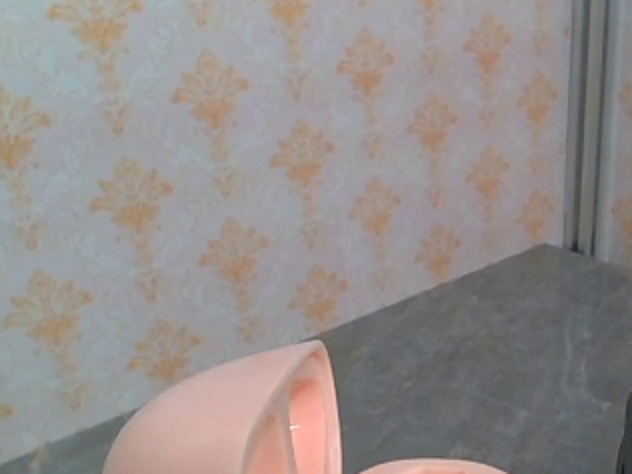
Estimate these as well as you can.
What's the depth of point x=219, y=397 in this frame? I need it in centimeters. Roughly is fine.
7 cm.
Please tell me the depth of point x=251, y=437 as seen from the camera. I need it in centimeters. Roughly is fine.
7 cm.
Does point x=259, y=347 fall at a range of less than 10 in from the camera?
No.
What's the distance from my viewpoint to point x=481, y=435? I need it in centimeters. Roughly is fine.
53 cm.
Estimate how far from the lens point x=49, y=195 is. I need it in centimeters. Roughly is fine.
54 cm.
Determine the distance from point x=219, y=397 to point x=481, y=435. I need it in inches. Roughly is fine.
19 in.
